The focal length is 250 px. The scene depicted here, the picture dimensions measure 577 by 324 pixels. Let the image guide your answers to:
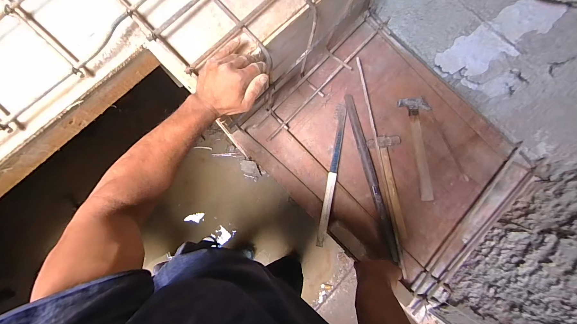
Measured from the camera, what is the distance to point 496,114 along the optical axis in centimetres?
78.5

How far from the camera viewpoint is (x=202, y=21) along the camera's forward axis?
522 mm

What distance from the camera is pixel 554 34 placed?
538 mm

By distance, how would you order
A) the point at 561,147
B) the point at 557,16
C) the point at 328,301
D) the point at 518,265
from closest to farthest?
the point at 557,16, the point at 518,265, the point at 561,147, the point at 328,301

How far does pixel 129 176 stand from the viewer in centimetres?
35.3

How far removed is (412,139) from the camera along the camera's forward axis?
75.9cm

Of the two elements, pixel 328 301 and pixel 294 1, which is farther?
pixel 328 301

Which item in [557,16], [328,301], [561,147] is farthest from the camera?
[328,301]

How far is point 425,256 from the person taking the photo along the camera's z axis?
732 mm

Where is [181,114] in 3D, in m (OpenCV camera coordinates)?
(-0.180, -0.081, 0.424)

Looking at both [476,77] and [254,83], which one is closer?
[254,83]

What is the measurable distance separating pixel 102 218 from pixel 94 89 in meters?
0.328

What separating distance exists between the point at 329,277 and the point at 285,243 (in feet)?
0.955

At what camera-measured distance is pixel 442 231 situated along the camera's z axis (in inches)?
29.40

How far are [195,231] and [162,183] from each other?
3.602ft

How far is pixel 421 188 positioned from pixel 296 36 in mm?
551

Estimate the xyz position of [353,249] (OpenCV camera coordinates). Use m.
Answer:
(0.178, 0.241, 0.688)

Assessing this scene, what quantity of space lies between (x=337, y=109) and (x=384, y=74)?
7.80 inches

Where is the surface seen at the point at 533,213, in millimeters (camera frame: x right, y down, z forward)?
(671, 141, 686)

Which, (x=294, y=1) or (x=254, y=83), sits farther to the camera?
(x=294, y=1)

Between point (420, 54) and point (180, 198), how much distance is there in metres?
1.292

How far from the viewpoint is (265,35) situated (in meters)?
0.517

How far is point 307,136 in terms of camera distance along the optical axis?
2.513 feet
